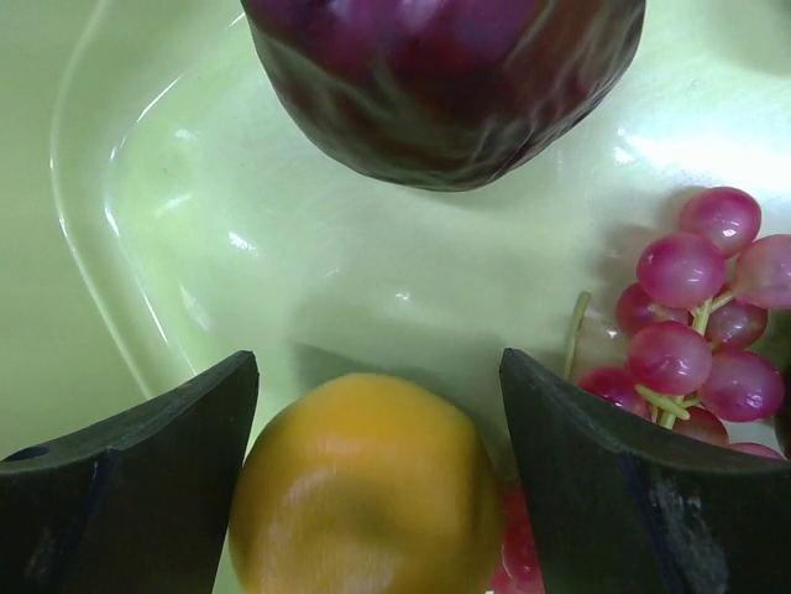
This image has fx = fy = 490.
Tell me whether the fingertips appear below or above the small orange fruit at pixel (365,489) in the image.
above
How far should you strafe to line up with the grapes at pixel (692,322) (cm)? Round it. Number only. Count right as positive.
8
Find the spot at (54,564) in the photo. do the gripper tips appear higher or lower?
higher
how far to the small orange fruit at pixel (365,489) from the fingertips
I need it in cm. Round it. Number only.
4
